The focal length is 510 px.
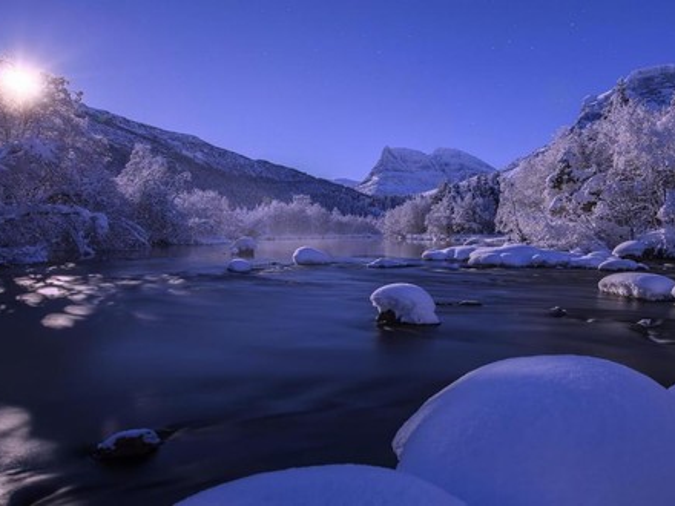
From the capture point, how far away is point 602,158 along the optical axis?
3417 cm

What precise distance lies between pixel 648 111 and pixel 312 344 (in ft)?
92.7

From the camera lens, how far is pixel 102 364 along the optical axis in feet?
21.1

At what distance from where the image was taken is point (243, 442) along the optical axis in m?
3.96

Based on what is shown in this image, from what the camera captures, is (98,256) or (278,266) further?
(98,256)

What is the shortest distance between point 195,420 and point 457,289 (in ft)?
35.0

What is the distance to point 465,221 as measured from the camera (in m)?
71.4

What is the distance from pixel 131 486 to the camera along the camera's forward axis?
3.33 m

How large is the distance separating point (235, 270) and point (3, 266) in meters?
8.61

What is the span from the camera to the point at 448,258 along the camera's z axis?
26.0 m

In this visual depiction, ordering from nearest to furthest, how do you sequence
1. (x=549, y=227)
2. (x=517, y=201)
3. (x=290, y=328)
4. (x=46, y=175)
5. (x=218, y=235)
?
(x=290, y=328), (x=46, y=175), (x=549, y=227), (x=517, y=201), (x=218, y=235)

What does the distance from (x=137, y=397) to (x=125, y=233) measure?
25.6 metres

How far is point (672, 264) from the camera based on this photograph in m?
20.9

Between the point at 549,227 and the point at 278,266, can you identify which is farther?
the point at 549,227

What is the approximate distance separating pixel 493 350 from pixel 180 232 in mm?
39270

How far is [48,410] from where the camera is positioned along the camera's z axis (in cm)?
476

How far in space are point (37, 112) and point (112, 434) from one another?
29443 millimetres

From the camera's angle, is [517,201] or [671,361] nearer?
[671,361]

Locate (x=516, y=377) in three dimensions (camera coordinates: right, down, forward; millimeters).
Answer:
(960, 671, 2649)

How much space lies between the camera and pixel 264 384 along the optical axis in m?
5.51

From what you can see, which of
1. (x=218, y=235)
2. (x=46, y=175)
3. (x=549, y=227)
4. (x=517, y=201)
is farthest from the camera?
(x=218, y=235)

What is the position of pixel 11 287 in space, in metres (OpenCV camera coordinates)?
(-8.27, 0.89, 13.96)

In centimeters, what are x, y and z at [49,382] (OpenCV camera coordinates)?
(-297, 135, 564)
